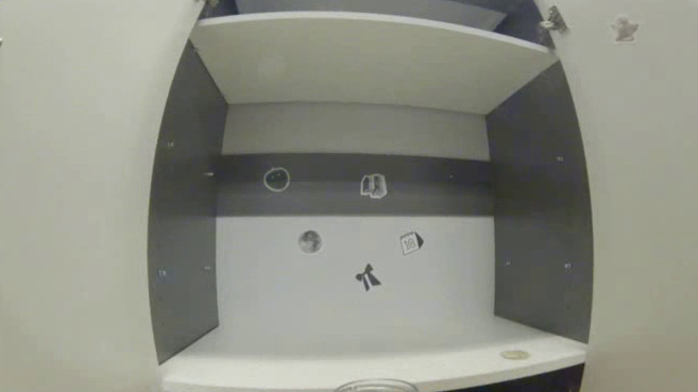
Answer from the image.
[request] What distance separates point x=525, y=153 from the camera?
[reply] approx. 51.4 centimetres
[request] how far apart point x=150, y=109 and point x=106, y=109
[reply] approx. 7.9 centimetres
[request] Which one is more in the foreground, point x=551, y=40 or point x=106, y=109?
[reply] point x=106, y=109
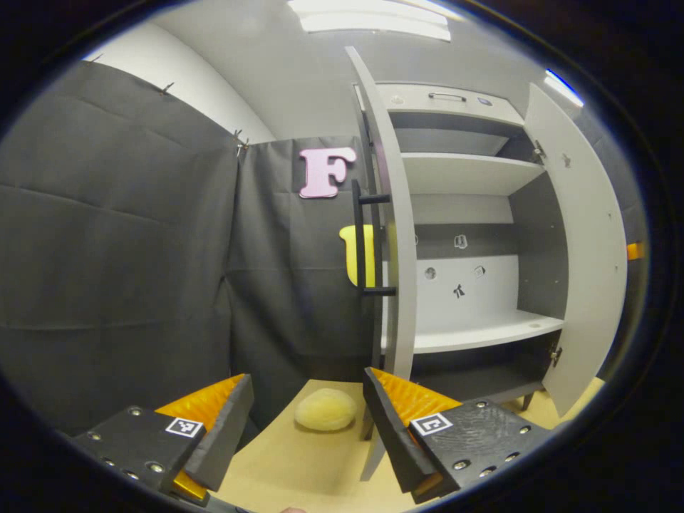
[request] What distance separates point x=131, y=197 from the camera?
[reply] approx. 47.1 centimetres
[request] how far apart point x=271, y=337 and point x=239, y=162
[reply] approx. 109.6 centimetres
